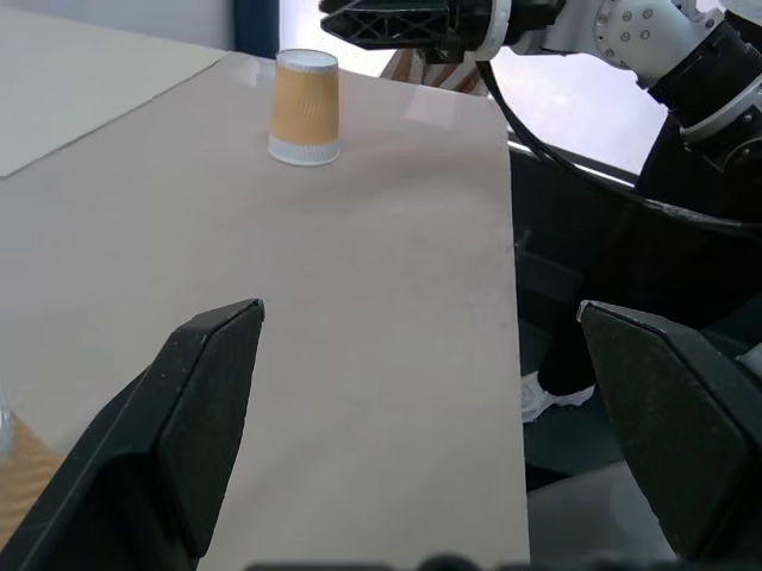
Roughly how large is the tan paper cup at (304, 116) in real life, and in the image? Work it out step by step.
True size ≈ 10.1 cm
Edge pixels: (304, 50), (304, 165)
Size in the image = 165 − 50 = 115 px
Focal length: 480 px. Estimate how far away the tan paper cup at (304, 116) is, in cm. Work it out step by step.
Distance from the camera = focal length × true size / size in the image = 480 × 10.1 / 115 = 42.2 cm
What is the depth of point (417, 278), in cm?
32.7
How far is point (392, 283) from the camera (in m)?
0.320
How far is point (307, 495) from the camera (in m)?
0.200
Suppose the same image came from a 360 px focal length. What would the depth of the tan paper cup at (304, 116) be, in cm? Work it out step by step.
Distance from the camera = focal length × true size / size in the image = 360 × 10.1 / 115 = 31.6 cm
